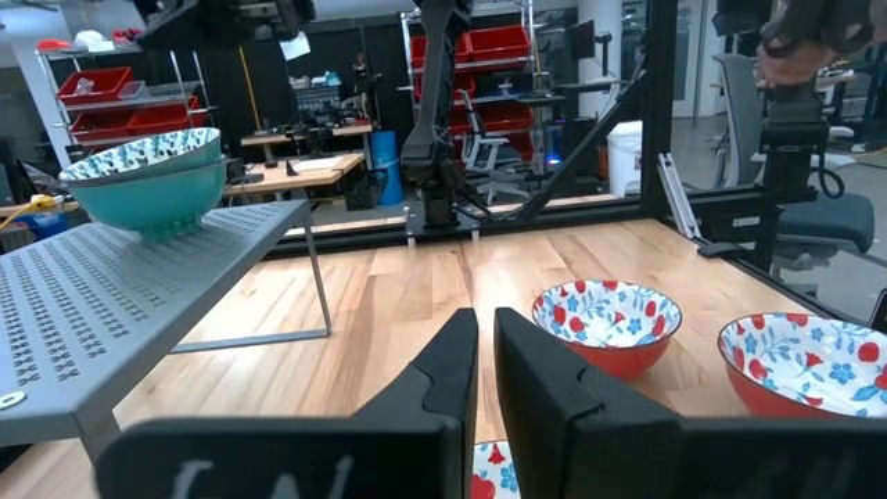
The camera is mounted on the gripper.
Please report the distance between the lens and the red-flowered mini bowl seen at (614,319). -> roughly 42.4 cm
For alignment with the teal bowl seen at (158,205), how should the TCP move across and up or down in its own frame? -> left: 23.1 cm, down: 2.6 cm
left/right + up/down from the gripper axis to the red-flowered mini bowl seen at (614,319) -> right: 14.8 cm, down: 14.8 cm
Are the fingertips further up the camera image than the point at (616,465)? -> yes
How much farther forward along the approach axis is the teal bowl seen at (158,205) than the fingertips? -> roughly 23.5 cm
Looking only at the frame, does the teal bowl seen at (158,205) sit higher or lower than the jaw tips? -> higher
